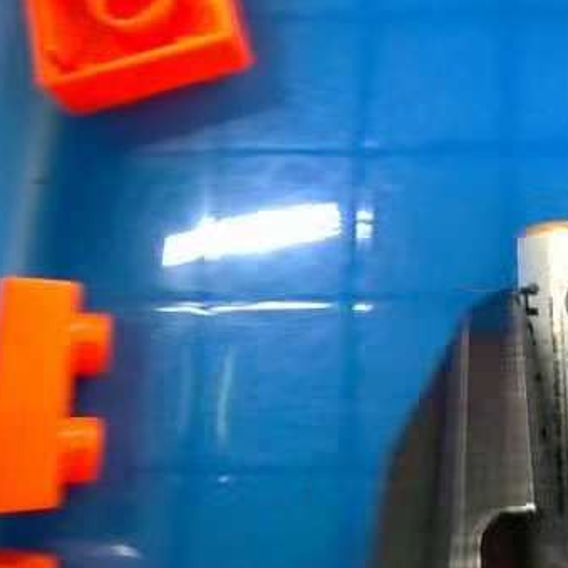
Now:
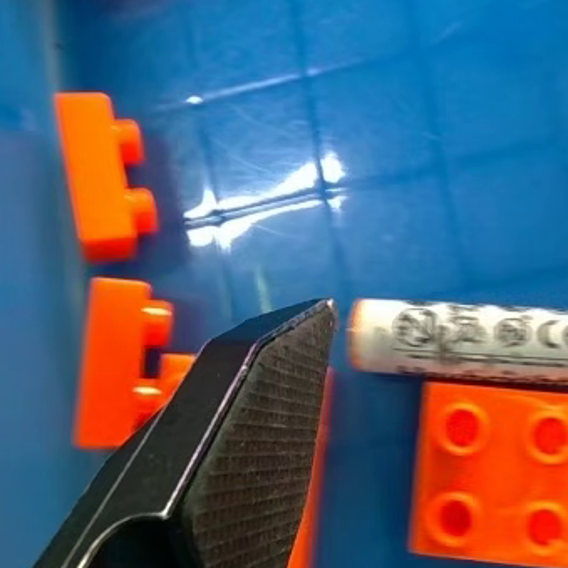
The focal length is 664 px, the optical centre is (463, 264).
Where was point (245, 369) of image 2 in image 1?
on the gripper
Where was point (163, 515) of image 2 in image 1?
on the gripper
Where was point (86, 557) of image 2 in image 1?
on the gripper
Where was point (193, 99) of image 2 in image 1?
[202, 279]
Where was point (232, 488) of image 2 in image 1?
on the gripper
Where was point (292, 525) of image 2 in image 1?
on the gripper
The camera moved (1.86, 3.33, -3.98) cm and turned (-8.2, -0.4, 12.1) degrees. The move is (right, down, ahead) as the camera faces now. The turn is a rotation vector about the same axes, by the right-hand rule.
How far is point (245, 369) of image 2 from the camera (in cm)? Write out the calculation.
Same point in image 1: it moves with the camera, so can't triangulate
Depth by eye: about 7.3 cm
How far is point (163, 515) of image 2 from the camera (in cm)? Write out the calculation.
Same point in image 1: it moves with the camera, so can't triangulate
Depth by eye: about 5.7 cm
